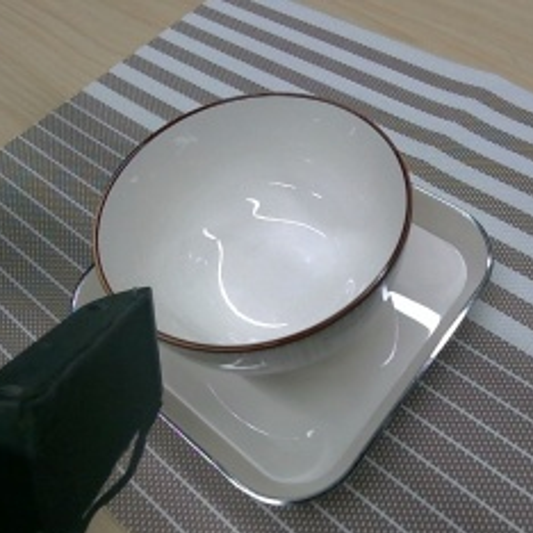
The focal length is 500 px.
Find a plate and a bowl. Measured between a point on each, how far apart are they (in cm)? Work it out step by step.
Plate: at (285, 427), depth ≈ 20.3 cm
Bowl: at (274, 176), depth ≈ 21.5 cm
Difference in the image plane ≈ 10.5 cm
Depth difference = 21.5 − 20.3 = 1.2 cm
Straight-line distance = √(difference in the image plane² + depth difference²) = √(10.5² + 1.2²) = 10.6 cm
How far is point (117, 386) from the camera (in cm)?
7.5
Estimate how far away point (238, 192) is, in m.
0.215
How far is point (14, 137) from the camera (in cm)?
30.9
